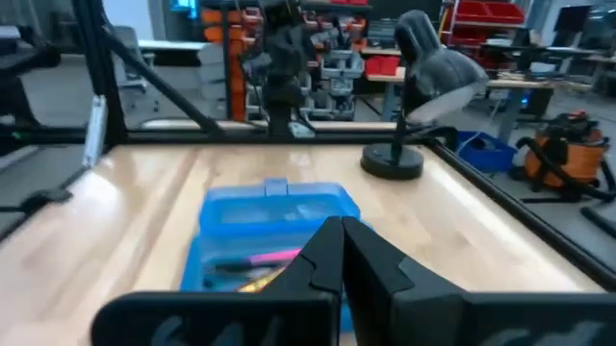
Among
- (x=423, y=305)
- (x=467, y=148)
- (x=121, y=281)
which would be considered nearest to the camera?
(x=423, y=305)

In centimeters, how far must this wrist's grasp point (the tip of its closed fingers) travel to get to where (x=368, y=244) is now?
3.0

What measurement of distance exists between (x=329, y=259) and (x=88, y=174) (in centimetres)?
61.6

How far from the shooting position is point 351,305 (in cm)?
8.7

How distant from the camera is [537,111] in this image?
3634 millimetres

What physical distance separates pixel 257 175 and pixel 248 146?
144 mm

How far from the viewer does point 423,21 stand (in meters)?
0.455

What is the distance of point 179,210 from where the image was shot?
1.511 ft

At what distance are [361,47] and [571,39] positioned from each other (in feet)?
10.342

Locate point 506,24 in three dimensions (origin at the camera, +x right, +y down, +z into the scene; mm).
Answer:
(2272, -1734, 3558)

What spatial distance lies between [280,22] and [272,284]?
0.534 metres

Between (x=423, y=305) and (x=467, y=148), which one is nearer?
(x=423, y=305)

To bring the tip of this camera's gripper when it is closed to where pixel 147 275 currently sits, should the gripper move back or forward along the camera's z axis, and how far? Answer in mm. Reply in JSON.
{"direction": "forward", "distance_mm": 235}

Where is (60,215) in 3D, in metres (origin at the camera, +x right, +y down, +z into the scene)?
(-0.350, 0.058, 0.432)

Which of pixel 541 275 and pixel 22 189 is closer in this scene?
pixel 541 275

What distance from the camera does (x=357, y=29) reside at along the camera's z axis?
82.91 inches

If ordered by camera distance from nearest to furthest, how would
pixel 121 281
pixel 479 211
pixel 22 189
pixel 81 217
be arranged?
pixel 121 281, pixel 81 217, pixel 479 211, pixel 22 189

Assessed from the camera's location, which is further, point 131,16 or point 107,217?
point 131,16

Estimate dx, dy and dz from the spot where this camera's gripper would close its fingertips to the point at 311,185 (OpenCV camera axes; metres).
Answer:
(-0.008, 0.000, 0.404)

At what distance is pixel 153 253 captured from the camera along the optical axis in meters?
0.376

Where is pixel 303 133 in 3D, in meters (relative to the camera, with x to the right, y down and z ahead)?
(-0.014, -0.098, 0.736)

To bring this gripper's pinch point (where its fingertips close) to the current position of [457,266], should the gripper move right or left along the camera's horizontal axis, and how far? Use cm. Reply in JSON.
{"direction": "right", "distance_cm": 17.2}

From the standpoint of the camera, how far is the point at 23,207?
1.468ft

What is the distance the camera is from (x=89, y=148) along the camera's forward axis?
1.925ft

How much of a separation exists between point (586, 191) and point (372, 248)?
286.7 cm

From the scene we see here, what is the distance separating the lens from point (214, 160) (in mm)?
621

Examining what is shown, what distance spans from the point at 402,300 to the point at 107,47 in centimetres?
71.8
